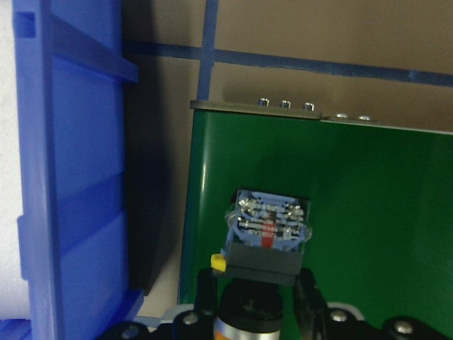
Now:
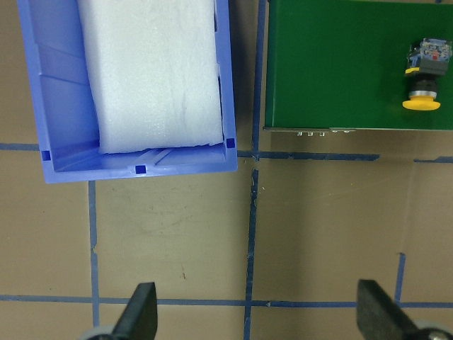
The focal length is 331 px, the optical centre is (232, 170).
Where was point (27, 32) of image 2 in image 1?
out of view
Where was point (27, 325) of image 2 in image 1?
out of view
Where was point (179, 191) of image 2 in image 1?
out of view
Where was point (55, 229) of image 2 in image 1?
out of view
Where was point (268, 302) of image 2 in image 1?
out of view
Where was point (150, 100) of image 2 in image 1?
[6, 262]
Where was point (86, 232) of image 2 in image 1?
out of view
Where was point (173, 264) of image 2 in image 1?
out of view
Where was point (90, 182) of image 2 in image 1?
out of view
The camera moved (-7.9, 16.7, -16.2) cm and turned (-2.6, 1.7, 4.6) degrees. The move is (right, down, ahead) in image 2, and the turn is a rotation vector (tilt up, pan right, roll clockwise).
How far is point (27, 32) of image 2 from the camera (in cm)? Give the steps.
In image 1: out of view, so can't triangulate
Depth ≈ 32.1 cm
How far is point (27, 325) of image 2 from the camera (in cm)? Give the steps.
In image 1: out of view, so can't triangulate
Depth ≈ 52.9 cm
